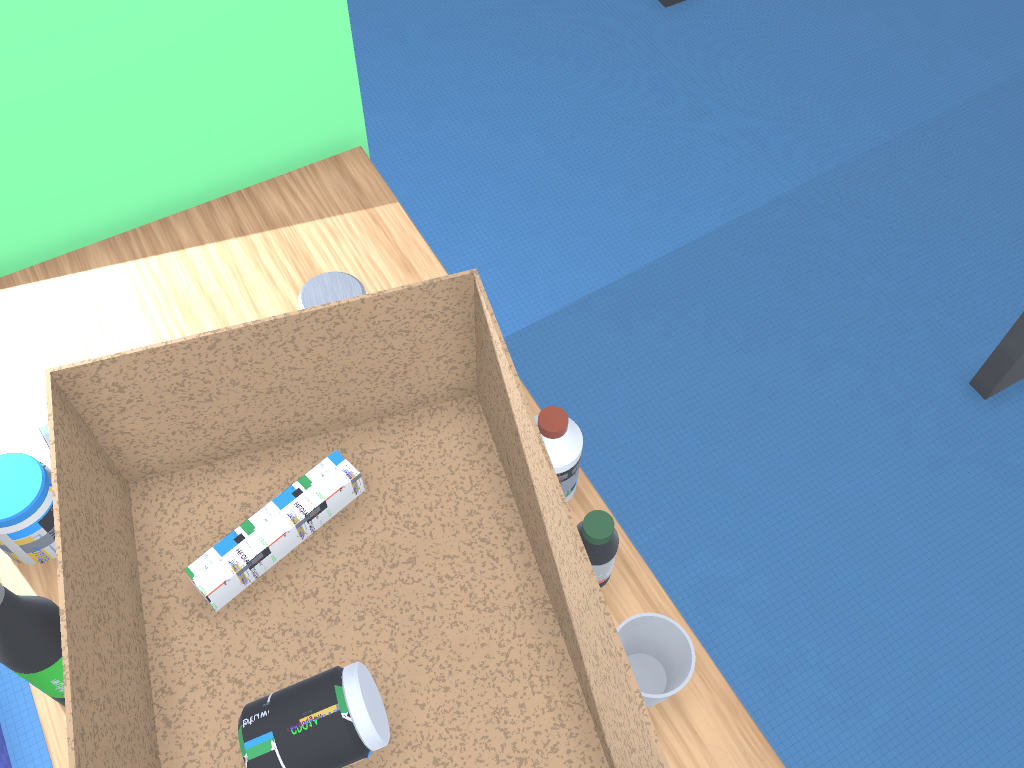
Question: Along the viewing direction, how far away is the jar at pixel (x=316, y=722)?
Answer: 31.4 in

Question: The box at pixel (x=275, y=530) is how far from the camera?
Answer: 37.3 in

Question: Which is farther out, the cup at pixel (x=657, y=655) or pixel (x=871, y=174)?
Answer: Pixel (x=871, y=174)

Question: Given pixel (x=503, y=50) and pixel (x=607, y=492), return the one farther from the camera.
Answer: Pixel (x=503, y=50)

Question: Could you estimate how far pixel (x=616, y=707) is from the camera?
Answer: 30.3 in

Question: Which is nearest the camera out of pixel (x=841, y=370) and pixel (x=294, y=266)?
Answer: Pixel (x=294, y=266)

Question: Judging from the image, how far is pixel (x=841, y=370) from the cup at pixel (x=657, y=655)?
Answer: 49.4 in

